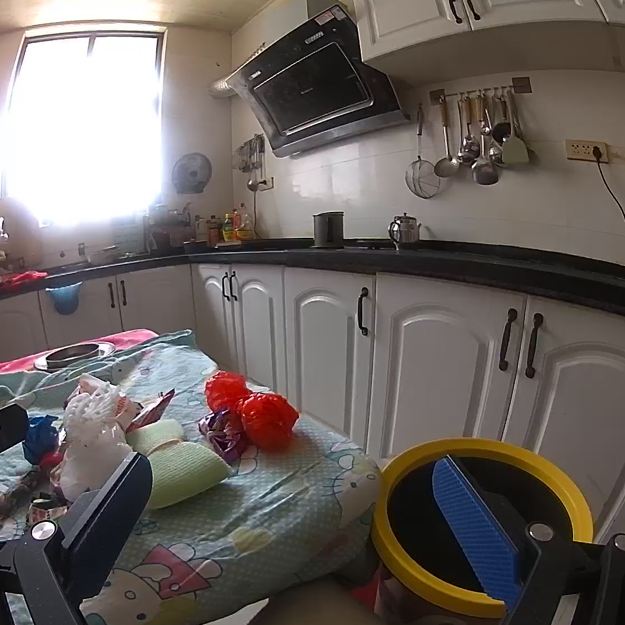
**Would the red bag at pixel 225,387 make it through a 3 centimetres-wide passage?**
No.

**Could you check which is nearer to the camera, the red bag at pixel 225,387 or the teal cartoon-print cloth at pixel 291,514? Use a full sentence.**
Between the red bag at pixel 225,387 and the teal cartoon-print cloth at pixel 291,514, the one that comes first in depth is the teal cartoon-print cloth.

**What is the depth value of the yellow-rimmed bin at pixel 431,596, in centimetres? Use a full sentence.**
The z-distance from the camera to the yellow-rimmed bin at pixel 431,596 is 22.3 centimetres.

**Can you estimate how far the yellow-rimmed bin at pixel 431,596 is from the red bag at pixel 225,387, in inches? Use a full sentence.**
The distance separating the red bag at pixel 225,387 and the yellow-rimmed bin at pixel 431,596 is roughly 12.6 inches.

